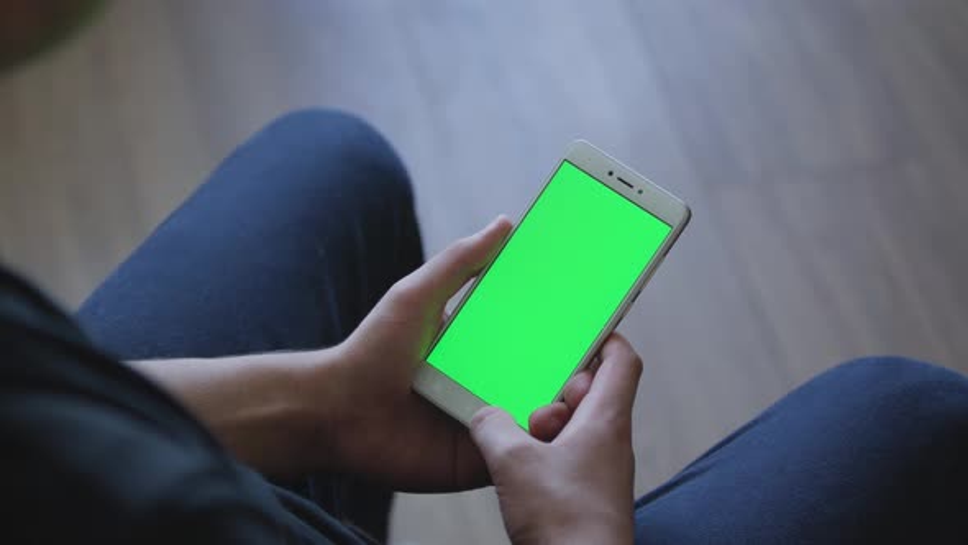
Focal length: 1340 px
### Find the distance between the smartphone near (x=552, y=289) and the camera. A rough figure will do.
Roughly 65 cm from the viewpoint.

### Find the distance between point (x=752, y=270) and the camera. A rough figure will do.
Roughly 89 cm from the viewpoint.

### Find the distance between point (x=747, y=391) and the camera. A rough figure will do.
Roughly 85 cm from the viewpoint.

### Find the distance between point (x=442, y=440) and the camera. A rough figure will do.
Roughly 62 cm from the viewpoint.

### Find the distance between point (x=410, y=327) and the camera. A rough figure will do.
Roughly 61 cm from the viewpoint.

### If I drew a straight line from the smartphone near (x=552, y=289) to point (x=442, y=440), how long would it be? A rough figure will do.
Somewhere around 9 cm.

